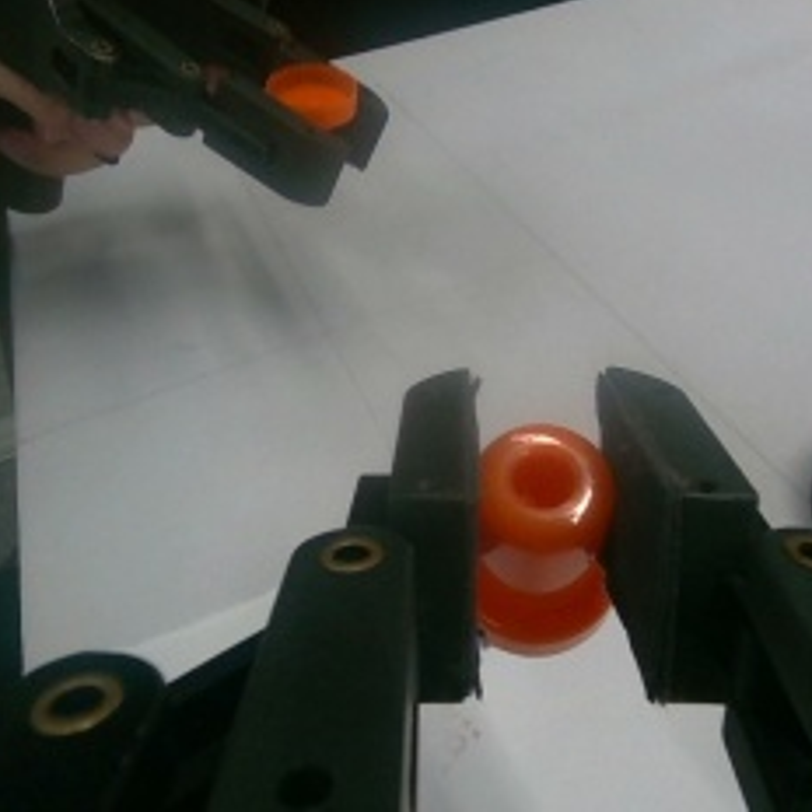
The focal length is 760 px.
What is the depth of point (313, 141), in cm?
21.6
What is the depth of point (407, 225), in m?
0.32
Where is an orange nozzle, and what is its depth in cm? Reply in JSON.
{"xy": [309, 85], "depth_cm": 22.6}
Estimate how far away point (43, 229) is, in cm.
34.2
